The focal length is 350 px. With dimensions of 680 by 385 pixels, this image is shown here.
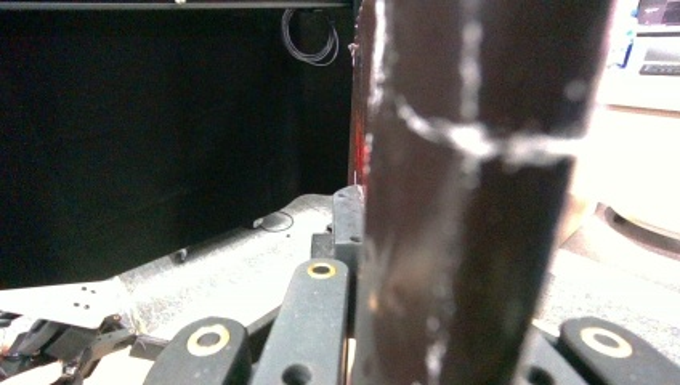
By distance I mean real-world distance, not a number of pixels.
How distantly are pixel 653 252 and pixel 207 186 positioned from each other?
6.263ft

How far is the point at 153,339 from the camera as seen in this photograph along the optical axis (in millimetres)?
357

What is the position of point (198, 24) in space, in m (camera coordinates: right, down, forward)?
(-0.469, -0.559, 1.156)

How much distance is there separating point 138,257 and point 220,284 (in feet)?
1.07

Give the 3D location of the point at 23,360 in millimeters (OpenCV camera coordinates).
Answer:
(-230, 122, 253)

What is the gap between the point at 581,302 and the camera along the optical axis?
124.8 centimetres

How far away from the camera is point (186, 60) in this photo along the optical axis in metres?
1.17

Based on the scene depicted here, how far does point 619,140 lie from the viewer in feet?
3.77

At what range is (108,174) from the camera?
1142mm

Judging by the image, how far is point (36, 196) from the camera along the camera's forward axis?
1.03 metres

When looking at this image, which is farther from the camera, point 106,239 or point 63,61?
point 106,239

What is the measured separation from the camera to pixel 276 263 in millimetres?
1526

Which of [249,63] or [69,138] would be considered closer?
[69,138]

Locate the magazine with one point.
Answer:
[472,193]

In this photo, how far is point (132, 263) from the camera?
4.354ft

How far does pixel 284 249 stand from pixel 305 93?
72.4cm

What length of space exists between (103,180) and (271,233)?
2.616 ft

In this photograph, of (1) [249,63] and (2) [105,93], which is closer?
(2) [105,93]
